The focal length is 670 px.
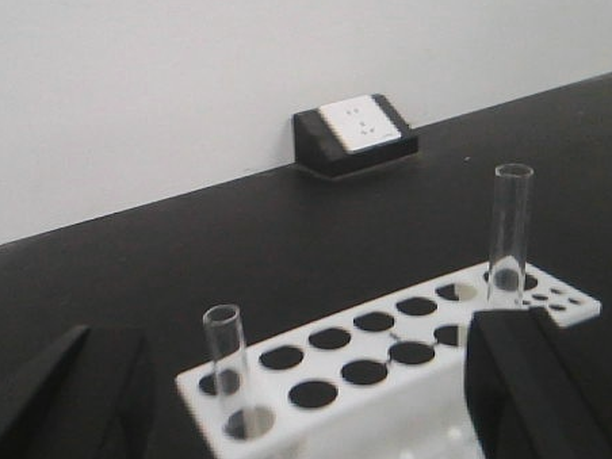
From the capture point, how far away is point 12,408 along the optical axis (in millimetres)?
90

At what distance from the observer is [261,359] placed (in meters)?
0.354

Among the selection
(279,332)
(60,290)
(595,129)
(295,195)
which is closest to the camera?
(279,332)

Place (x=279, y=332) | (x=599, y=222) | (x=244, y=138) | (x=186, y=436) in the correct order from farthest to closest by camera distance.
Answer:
(x=244, y=138) > (x=599, y=222) > (x=279, y=332) > (x=186, y=436)

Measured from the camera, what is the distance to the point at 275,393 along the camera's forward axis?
12.91 inches

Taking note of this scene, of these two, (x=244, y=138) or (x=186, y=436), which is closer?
(x=186, y=436)

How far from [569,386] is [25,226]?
740 millimetres

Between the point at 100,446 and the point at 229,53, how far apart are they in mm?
763

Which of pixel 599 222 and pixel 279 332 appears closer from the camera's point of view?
pixel 279 332

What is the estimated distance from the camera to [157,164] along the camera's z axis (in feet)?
2.652

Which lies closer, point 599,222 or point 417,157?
point 599,222

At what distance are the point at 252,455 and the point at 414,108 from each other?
78.2 cm

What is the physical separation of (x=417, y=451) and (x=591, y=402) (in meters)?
0.279

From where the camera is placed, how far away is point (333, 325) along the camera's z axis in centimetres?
37.4

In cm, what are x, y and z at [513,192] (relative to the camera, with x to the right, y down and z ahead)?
(10.3, -1.8, 33.0)

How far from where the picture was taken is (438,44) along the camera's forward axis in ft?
3.227

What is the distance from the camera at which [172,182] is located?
827mm

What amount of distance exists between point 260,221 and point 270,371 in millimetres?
410

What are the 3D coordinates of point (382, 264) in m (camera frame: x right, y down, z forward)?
(0.073, 0.033, 0.636)

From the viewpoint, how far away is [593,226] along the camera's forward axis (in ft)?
2.227

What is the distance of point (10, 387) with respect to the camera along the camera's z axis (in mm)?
97

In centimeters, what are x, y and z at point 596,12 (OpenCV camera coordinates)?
(50.7, -37.8, 115.3)

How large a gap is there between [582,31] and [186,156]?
2.472 ft
